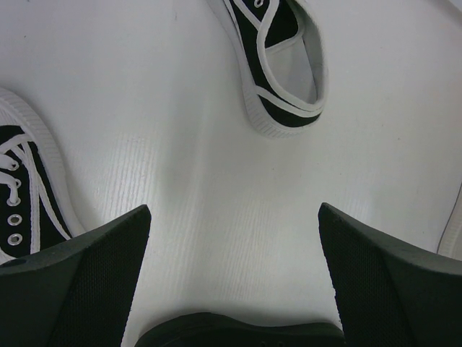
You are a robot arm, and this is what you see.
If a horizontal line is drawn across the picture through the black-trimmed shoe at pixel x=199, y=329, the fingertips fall above it.
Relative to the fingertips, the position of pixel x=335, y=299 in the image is lower.
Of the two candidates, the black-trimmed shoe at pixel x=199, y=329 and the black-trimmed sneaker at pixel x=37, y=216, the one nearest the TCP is the black-trimmed sneaker.
